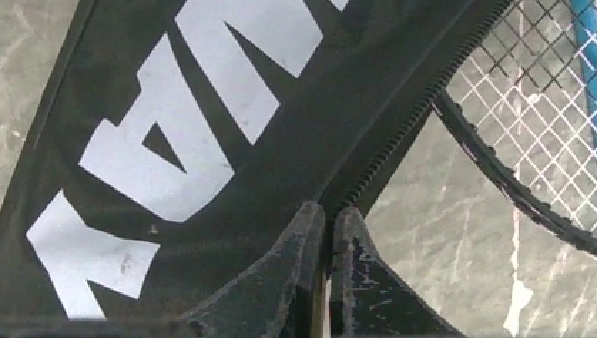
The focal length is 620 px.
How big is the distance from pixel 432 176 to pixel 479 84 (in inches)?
2.20

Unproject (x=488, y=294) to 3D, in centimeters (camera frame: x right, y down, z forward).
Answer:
(11.6, 7.6, 36.7)

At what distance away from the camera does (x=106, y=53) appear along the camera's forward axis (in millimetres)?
260

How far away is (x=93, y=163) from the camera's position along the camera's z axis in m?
0.254

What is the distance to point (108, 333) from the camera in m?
0.036

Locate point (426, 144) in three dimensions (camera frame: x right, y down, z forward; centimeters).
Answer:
(7.0, -1.3, 32.9)

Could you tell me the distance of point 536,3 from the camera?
0.315 m

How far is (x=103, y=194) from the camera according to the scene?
249mm

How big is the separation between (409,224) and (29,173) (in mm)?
191

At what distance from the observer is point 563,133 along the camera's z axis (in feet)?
1.117

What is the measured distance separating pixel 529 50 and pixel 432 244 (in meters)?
0.121

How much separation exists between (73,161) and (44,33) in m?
0.059

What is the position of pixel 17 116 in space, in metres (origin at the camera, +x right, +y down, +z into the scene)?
(-0.121, -0.023, 0.279)

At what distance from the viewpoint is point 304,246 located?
112 millimetres

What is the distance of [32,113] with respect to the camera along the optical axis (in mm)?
280

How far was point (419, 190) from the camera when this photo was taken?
335 millimetres

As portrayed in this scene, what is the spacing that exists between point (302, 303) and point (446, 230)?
0.271 m
